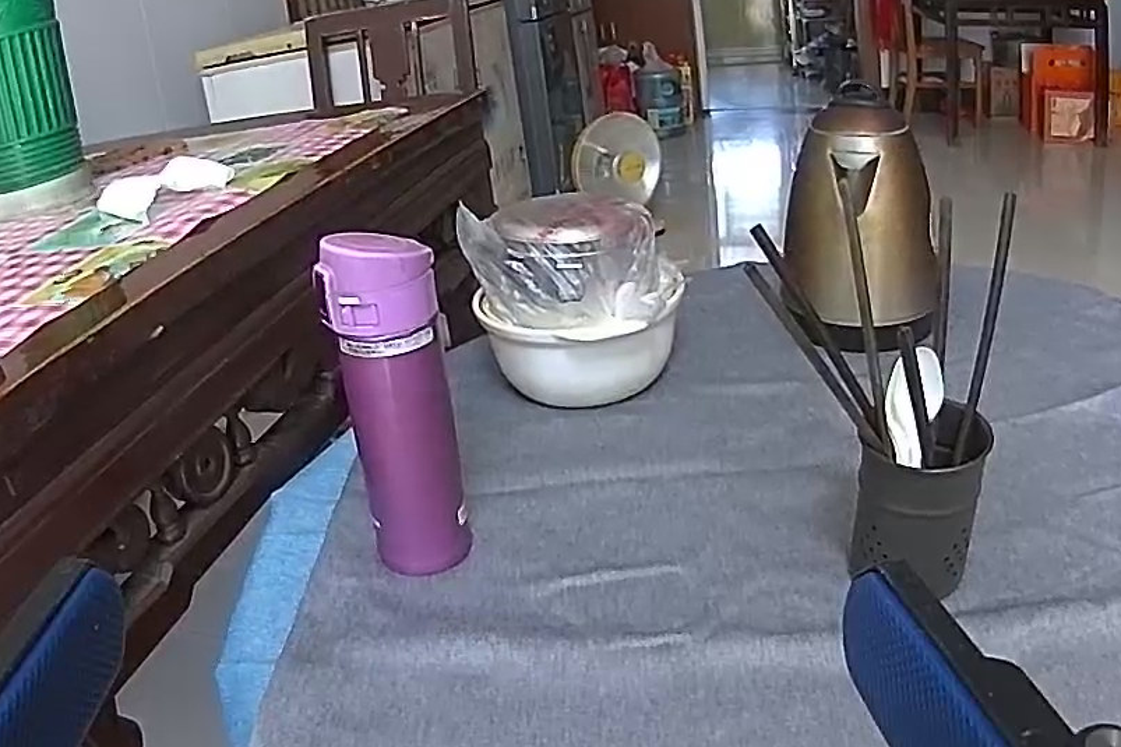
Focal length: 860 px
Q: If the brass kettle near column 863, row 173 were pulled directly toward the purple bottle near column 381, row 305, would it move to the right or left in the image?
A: left
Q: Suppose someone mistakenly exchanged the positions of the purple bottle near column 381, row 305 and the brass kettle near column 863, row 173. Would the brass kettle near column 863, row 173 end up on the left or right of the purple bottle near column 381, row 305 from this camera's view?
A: left
